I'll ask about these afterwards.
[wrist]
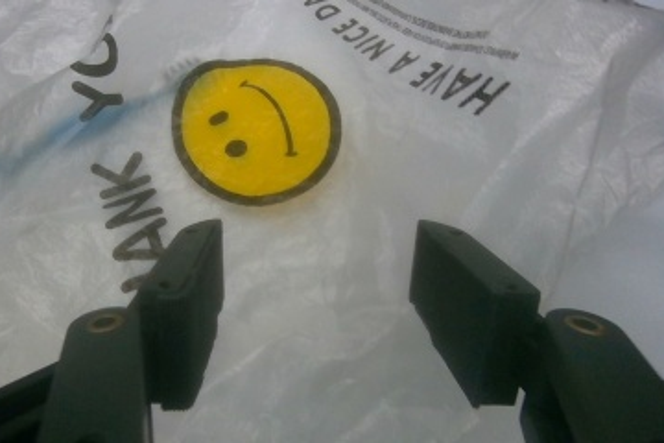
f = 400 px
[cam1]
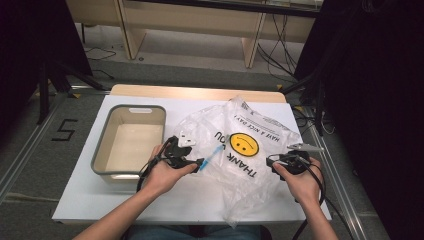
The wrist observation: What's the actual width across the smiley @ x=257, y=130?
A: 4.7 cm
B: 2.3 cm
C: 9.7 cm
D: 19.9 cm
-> C
